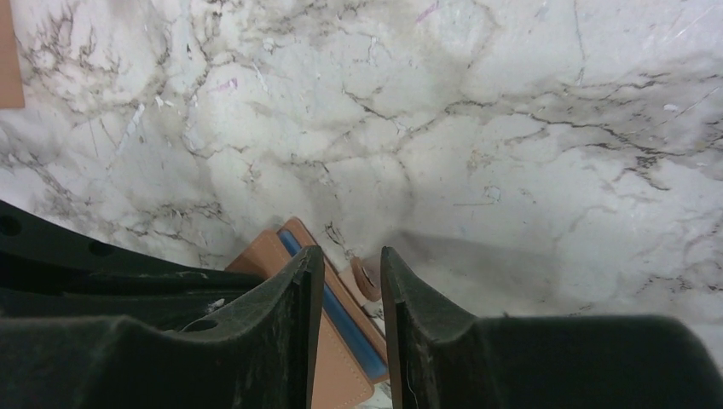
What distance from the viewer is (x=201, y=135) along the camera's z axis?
0.227 m

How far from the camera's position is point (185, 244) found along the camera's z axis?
0.882ft

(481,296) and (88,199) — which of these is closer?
(481,296)

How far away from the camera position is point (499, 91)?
14.0cm

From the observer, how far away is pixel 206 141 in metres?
0.227

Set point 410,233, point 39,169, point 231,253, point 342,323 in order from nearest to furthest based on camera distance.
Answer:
point 410,233, point 342,323, point 231,253, point 39,169

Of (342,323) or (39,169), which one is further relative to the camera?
(39,169)

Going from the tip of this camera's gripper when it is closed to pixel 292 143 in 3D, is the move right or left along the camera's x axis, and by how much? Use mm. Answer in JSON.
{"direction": "left", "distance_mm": 32}

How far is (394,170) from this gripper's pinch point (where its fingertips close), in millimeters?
46

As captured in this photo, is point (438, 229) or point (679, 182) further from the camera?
point (438, 229)

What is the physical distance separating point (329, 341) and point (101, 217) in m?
0.253

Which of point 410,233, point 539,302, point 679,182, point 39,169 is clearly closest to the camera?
point 679,182

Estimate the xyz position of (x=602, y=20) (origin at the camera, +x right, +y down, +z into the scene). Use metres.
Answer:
(0.078, -0.061, 0.119)

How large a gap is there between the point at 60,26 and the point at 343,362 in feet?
1.018

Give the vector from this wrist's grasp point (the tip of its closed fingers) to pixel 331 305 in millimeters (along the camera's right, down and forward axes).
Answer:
(-13, 35, 54)

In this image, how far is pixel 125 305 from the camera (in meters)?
0.155

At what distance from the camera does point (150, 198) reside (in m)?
0.274

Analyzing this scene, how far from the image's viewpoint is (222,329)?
0.225 ft

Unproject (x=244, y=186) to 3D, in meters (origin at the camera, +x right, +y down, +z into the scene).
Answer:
(-0.072, -0.012, 0.221)

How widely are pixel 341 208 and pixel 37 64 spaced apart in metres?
0.300

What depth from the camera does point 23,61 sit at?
12.16 inches

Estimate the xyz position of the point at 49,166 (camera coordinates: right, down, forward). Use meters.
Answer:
(-0.294, -0.038, 0.341)

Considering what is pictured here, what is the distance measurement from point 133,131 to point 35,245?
143mm

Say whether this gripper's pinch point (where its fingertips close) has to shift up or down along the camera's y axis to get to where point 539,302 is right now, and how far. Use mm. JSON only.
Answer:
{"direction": "down", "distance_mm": 22}

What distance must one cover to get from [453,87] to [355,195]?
0.227ft

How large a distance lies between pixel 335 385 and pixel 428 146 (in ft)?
0.434

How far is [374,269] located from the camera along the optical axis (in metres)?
0.192
